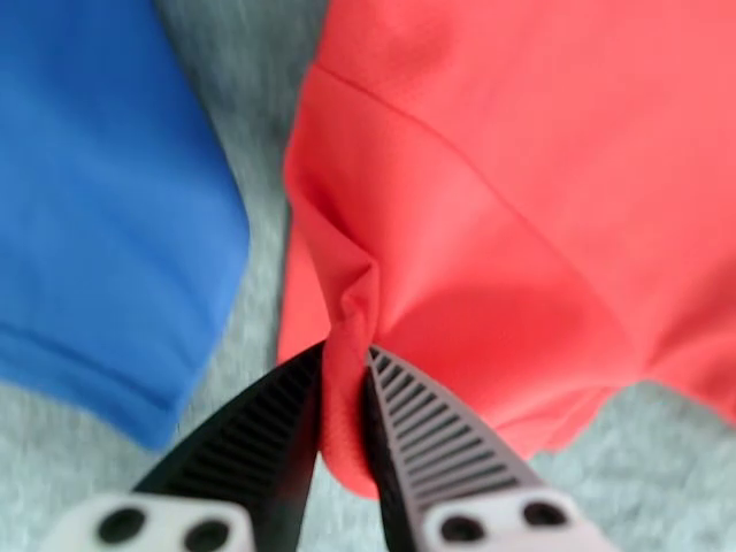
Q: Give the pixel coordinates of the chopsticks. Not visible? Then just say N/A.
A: N/A
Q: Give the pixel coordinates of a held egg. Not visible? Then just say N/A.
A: N/A
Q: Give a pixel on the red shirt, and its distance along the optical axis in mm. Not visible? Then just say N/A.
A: (506, 194), 146 mm
